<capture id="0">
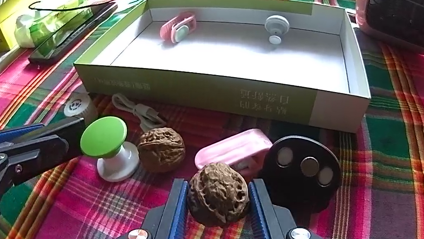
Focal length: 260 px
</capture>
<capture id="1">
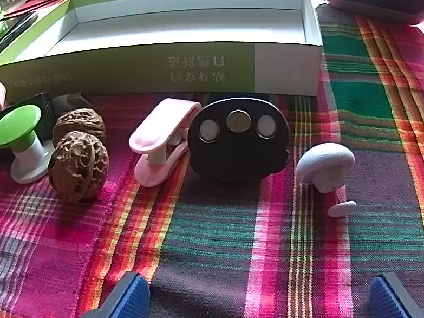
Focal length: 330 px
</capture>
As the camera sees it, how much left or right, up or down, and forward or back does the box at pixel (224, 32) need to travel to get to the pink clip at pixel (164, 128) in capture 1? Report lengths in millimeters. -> Left: 15 mm, down: 102 mm, back: 109 mm
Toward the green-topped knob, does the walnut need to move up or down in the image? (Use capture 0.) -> Up
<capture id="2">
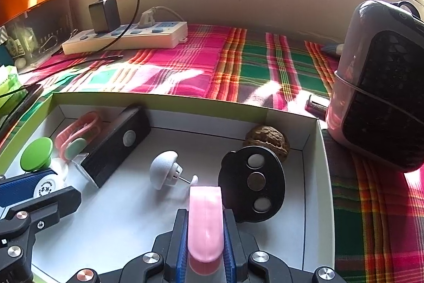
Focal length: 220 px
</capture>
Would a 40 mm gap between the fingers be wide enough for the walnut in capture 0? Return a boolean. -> True
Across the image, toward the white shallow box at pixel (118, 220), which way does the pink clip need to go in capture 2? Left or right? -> Left
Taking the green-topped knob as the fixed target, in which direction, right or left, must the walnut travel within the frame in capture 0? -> Left
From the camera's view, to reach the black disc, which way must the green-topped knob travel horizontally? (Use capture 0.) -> Right
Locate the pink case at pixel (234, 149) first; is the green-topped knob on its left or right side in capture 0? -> Left
